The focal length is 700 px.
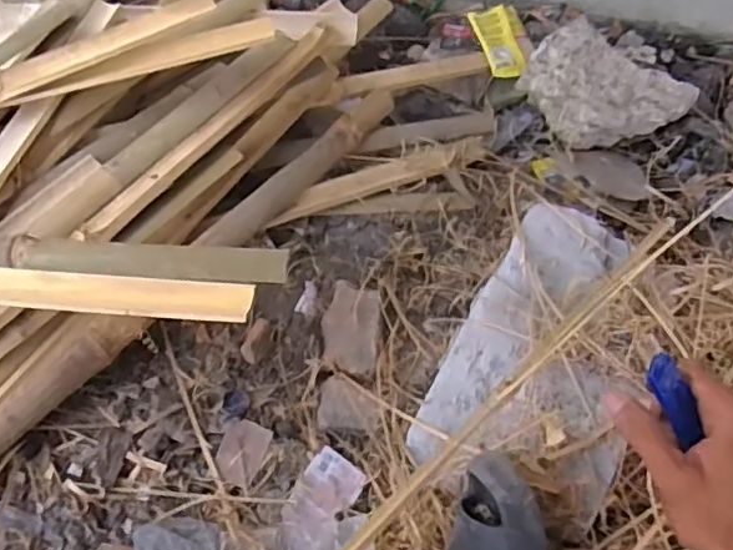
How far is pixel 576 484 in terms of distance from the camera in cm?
67.3

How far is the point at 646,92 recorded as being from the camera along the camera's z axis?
0.988 m

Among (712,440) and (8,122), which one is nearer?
(712,440)

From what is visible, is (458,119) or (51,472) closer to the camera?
(51,472)

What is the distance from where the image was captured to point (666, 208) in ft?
3.164

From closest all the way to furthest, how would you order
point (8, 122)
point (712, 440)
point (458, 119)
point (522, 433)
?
1. point (712, 440)
2. point (522, 433)
3. point (8, 122)
4. point (458, 119)

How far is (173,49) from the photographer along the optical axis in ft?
2.585

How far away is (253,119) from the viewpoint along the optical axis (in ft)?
2.750

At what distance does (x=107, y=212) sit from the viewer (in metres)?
0.758

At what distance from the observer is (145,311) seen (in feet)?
1.910

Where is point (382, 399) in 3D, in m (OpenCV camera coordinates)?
(0.017, 0.134, 0.761)

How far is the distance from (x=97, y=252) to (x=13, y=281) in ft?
0.275

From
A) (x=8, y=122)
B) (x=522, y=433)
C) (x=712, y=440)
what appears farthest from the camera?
(x=8, y=122)

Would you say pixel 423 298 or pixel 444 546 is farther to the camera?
pixel 423 298

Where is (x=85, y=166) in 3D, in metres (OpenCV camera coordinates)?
(-0.317, -0.122, 0.780)

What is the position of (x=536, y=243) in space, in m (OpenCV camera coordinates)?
(0.199, -0.037, 0.816)

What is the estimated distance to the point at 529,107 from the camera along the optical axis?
1.070 meters

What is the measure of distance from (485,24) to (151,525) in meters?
0.815

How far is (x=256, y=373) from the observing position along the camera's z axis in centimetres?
80.3

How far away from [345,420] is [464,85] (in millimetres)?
577

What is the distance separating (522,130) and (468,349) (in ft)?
1.397

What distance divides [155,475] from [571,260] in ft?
1.678

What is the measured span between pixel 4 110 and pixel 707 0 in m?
1.006
